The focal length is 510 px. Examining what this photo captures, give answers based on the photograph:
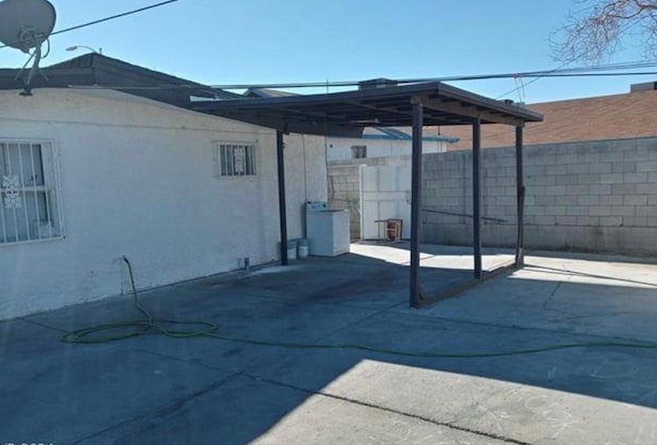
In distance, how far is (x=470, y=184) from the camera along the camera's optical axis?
11.0m

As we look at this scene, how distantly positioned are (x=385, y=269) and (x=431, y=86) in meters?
3.95

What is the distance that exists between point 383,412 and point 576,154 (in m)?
7.95

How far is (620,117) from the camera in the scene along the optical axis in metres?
18.9

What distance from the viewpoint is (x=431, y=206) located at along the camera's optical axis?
454 inches

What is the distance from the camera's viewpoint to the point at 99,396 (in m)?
3.80

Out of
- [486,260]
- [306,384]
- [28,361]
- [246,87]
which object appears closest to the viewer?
[306,384]

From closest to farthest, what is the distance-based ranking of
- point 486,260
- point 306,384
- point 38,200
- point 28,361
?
point 306,384, point 28,361, point 38,200, point 486,260

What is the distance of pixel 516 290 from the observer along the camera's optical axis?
685cm

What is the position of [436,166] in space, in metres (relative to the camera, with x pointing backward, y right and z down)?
(-11.43, 2.43, -1.28)

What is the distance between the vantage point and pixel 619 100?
20.4 meters

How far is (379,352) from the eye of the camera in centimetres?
459

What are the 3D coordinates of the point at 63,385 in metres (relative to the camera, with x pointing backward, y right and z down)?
(-4.04, -2.11, 1.30)

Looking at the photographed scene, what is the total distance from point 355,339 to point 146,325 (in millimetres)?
2393

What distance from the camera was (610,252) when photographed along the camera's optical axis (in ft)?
30.9

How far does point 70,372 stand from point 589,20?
11.3 m

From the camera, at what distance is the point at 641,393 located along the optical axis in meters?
3.51

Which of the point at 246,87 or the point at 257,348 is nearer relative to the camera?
the point at 257,348

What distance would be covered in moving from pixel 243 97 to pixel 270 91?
10.3 feet

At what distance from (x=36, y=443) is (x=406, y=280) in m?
5.53

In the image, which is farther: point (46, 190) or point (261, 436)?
point (46, 190)

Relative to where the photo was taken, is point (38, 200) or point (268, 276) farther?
point (268, 276)

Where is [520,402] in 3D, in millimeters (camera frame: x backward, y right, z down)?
(-3453, 1319, 1234)
